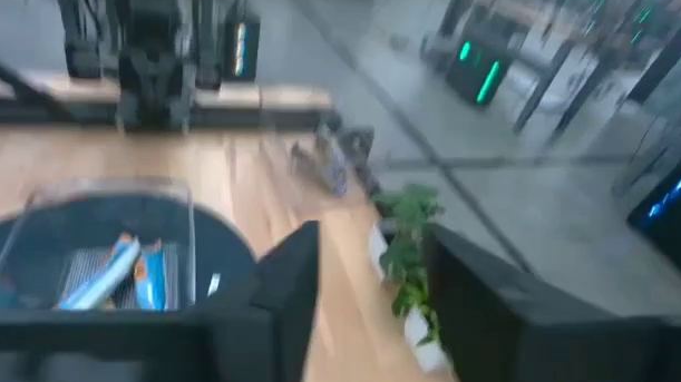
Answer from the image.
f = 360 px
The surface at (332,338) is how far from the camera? 44cm
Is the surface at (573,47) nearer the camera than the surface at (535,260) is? no
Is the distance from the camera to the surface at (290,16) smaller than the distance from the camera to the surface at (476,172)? no
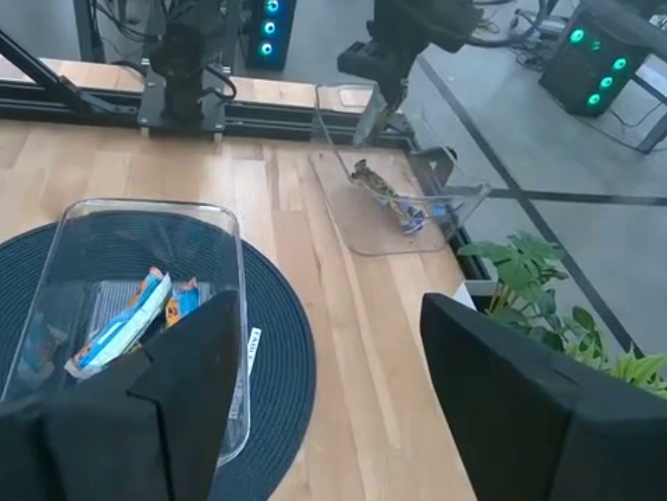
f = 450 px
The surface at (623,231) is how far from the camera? 238cm
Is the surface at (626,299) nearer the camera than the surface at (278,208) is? no
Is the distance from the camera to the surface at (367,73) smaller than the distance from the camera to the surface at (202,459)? no
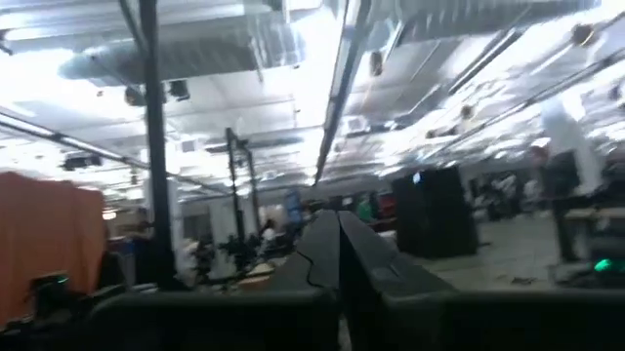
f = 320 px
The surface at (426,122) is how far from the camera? 422cm
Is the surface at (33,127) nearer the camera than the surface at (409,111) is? yes
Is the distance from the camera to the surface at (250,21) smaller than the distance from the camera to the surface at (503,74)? yes
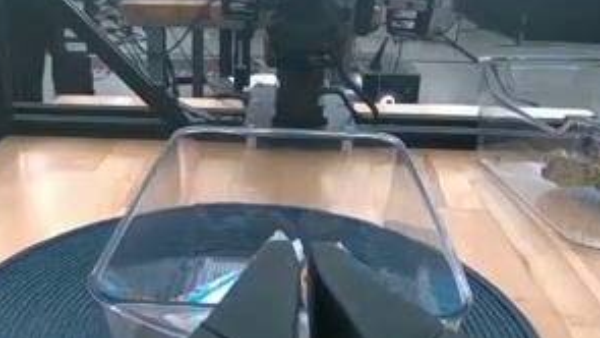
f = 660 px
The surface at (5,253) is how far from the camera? 49cm
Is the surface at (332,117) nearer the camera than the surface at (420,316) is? no
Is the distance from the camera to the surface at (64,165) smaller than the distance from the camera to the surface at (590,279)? no
